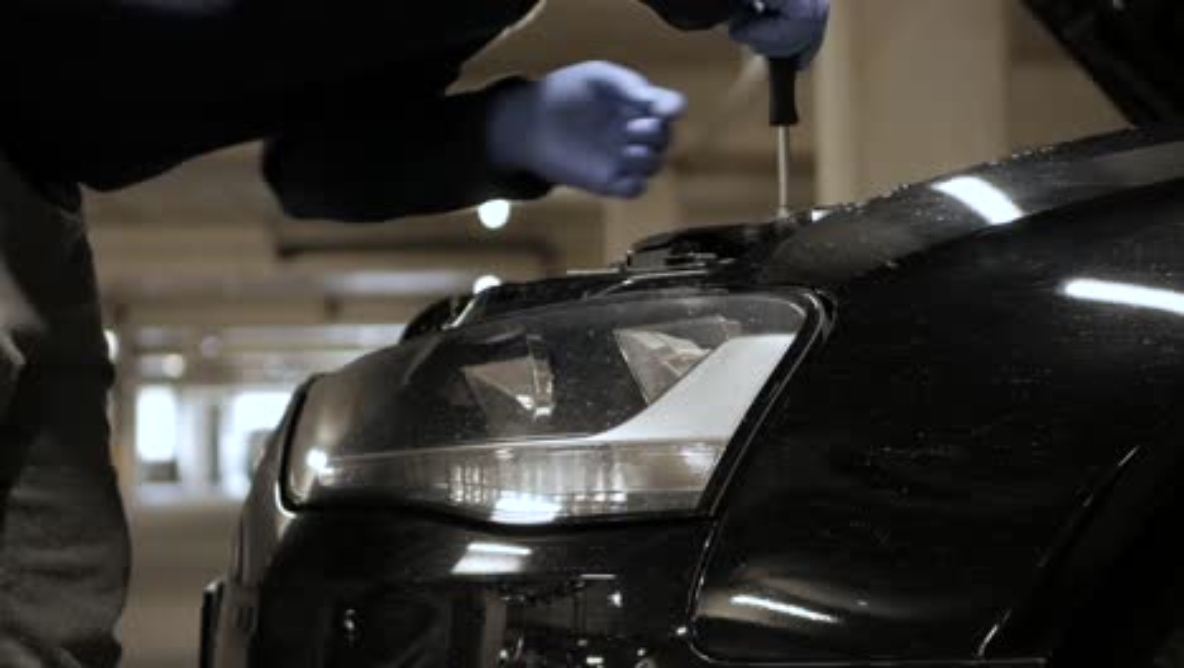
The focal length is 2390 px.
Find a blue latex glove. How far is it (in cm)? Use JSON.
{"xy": [585, 130], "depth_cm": 230.4}
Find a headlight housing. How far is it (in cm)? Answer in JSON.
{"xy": [545, 411], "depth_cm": 225.7}
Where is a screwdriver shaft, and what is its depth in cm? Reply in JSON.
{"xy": [783, 173], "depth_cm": 273.8}
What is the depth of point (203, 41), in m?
2.178
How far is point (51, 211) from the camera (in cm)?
226.4
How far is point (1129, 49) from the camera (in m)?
3.167
